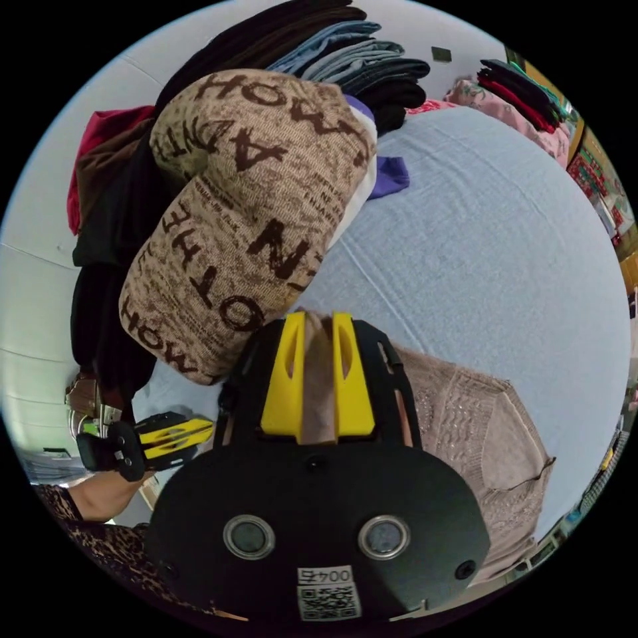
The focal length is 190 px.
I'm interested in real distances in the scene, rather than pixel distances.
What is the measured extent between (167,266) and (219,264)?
6.1 centimetres

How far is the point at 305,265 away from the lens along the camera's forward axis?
119 millimetres

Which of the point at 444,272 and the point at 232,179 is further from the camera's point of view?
the point at 444,272

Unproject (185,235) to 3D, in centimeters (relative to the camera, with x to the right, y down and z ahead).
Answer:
(-10.2, -6.6, 10.8)

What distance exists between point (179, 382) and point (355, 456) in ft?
0.99

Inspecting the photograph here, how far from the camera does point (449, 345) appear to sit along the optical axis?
5.29 inches

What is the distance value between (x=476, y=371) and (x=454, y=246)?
11.7 cm

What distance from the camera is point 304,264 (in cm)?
11.8

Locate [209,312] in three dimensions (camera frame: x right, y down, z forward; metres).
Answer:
(-0.086, -0.008, 0.128)

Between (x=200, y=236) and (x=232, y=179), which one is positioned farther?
(x=200, y=236)

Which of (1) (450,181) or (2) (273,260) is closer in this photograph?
(2) (273,260)

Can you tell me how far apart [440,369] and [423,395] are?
0.03 meters

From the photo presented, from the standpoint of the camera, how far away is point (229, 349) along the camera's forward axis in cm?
15.0

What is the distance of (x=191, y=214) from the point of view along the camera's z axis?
0.11 metres

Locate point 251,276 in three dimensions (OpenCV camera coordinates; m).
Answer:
(-0.045, -0.030, 0.114)

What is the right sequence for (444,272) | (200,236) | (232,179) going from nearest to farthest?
(232,179) → (200,236) → (444,272)

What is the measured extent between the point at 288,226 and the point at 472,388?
18.8cm

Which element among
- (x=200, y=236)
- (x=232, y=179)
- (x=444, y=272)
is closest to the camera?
(x=232, y=179)

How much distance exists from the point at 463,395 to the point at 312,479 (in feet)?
0.49

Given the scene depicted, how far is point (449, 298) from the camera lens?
0.14m

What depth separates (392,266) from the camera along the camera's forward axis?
158 mm

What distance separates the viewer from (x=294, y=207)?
96mm

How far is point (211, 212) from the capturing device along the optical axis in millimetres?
102
